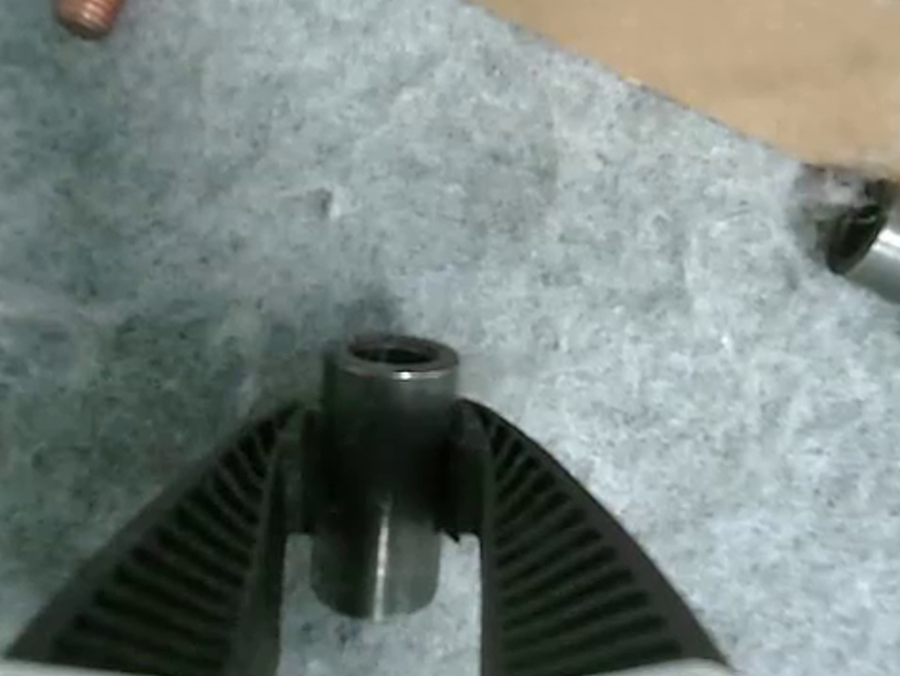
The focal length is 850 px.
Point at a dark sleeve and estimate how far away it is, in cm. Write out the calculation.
Pixel: (386, 481)
Endpoints: (361, 618), (391, 337)
Size in pixels = √((391 − 361)² + (618 − 337)²) = 283 px
Actual size ≈ 3.8 cm
Depth = focal length × actual size / size in pixels = 850 × 3.8 / 283 = 11.4 cm
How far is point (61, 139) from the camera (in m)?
0.14
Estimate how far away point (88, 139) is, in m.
0.14
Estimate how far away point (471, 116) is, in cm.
15.1
